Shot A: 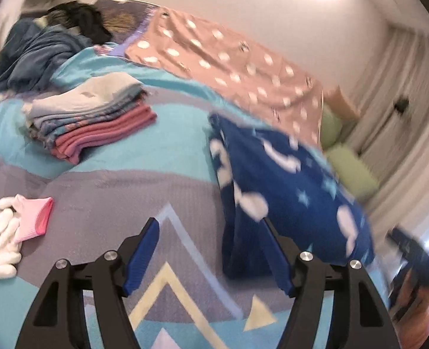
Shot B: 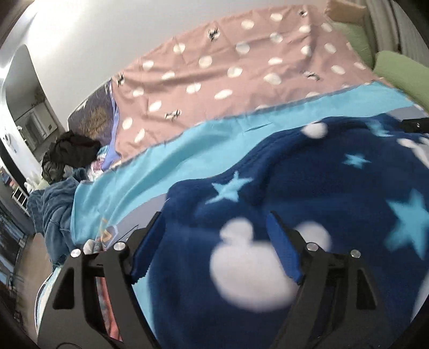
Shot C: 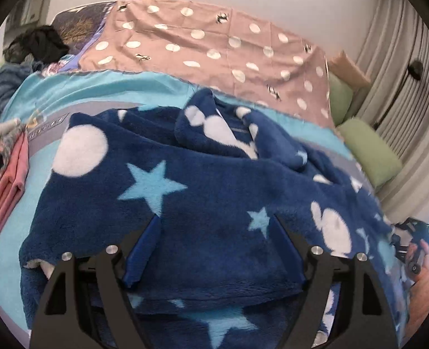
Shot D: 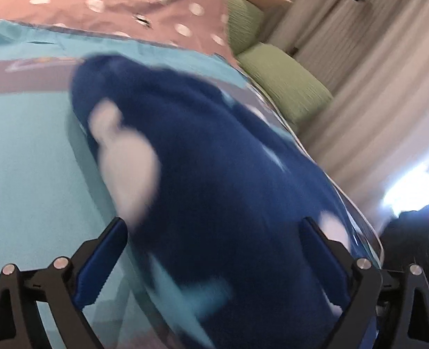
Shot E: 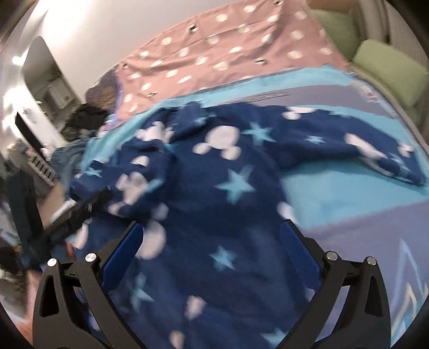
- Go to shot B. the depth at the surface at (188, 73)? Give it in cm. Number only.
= 69.1
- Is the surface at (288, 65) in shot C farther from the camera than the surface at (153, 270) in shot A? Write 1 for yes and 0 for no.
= 1
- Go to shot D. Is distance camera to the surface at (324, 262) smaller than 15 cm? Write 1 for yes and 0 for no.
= 1
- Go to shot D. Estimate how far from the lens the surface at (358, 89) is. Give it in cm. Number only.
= 93.0
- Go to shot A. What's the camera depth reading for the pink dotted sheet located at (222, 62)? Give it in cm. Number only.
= 98.1
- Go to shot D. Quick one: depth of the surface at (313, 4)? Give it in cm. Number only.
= 95.4
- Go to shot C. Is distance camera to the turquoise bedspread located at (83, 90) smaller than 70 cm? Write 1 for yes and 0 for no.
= 1
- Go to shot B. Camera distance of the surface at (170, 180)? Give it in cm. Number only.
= 39.6
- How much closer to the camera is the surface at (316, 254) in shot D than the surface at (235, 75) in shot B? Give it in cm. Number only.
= 53.3
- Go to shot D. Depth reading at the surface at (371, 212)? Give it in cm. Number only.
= 99.7
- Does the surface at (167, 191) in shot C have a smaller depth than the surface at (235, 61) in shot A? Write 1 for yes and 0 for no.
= 1
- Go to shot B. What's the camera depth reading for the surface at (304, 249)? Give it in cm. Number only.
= 6.6
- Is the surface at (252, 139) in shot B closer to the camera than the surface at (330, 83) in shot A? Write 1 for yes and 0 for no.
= 1
